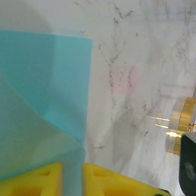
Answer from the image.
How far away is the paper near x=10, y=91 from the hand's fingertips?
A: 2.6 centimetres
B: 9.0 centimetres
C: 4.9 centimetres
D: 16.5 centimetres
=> C
